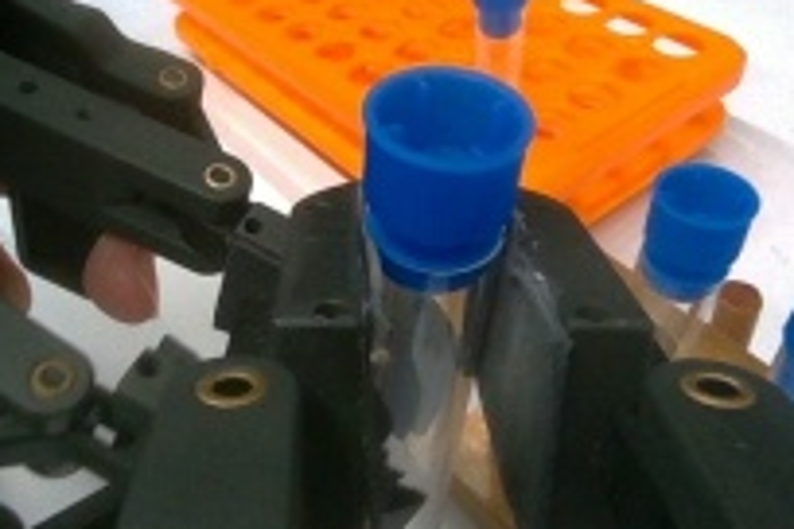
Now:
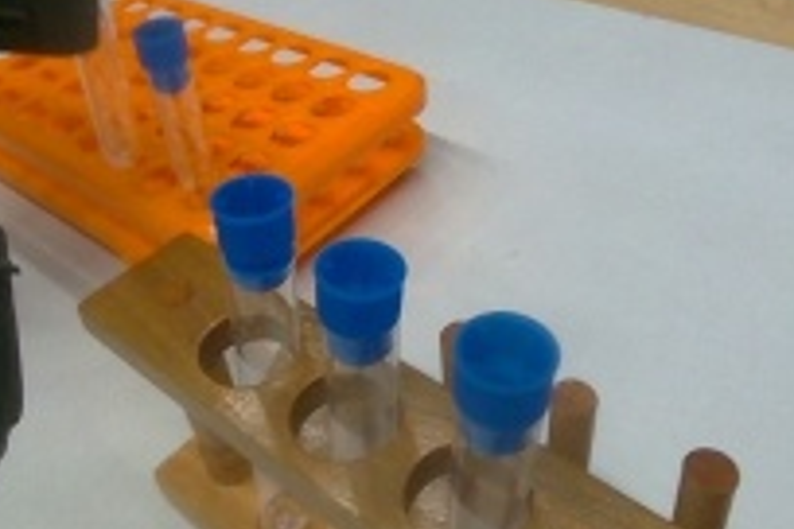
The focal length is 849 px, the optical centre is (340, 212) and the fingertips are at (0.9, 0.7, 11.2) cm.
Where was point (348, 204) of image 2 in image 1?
[637, 180]
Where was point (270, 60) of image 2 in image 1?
[559, 7]
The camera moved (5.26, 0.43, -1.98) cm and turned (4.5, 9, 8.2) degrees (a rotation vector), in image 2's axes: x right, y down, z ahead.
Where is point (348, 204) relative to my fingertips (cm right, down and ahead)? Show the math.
Match in image 1: (637, 180)
Lens distortion: small
Corrected for the turn = (637, 180) rotated by (-4.5, -9, -8.2) degrees = (492, 216)
Parallax in x = 492 − 348 = 144 px
Pixels from centre = 492 − 340 = 152 px
Depth = (focal length × move right − pixels from centre × move ahead) / parallax = (849 × 5.26 − 152 × (-1.98)) / 144 = (4465.74 − (-300.96)) / 144 = 4766.7 / 144 = 33.1 cm
Right of the camera = (x − centre x) × depth / focal length = (348 − 340) × 33.1 / 849 = 0.3 cm
Down from the camera = (y − centre y) × depth / focal length = (204 − 212) × 33.1 / 849 = -0.3 cm
Offset = (right, down, depth) − fingertips = (0.3, -0.3, 33.1) − (0.9, 0.7, 11.2) = (-0.6, -1.0, 21.9) cm
Between the fingers? no
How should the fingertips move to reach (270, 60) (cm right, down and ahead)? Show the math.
Match in image 1: (559, 7)
Lens distortion: small
Corrected for the turn = (559, 7) rotated by (-4.5, -9, -8.2) degrees = (394, 62)
Parallax in x = 394 − 270 = 124 px
Pixels from centre = 394 − 340 = 54 px
Depth = (focal length × move right − pixels from centre × move ahead) / parallax = (849 × 5.26 − 54 × (-1.98)) / 124 = (4465.74 − (-106.92)) / 124 = 4572.66 / 124 = 36.9 cm
Right of the camera = (x − centre x) × depth / focal length = (270 − 340) × 36.9 / 849 = -3.0 cm
Down from the camera = (y − centre y) × depth / focal length = (60 − 212) × 36.9 / 849 = -6.6 cm
Offset = (right, down, depth) − fingertips = (-3.0, -6.6, 36.9) − (0.9, 0.7, 11.2) = (-3.9, -7.3, 25.7) cm
Between the fingers? no
